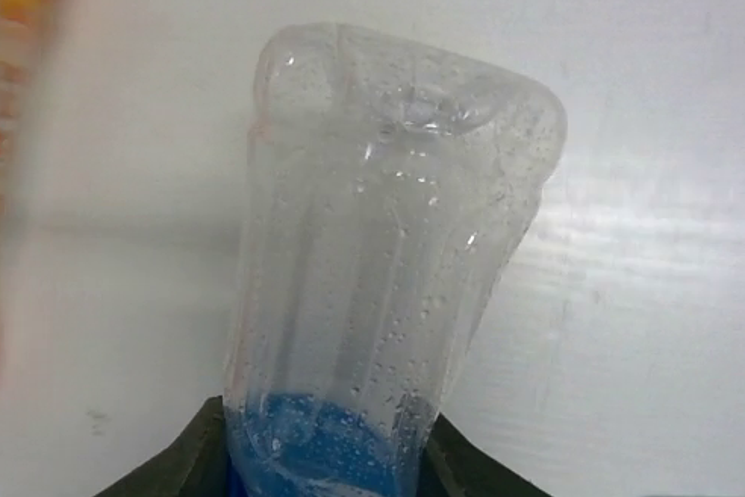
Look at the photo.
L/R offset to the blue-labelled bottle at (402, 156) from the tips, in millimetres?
It comes to 23 mm right.
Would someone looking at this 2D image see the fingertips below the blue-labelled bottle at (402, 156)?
Yes.
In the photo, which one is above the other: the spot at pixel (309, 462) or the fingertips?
The fingertips appear above the spot at pixel (309, 462) in the photo.
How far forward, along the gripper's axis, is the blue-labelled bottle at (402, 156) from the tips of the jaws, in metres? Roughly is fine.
The blue-labelled bottle at (402, 156) is 0.06 m ahead.
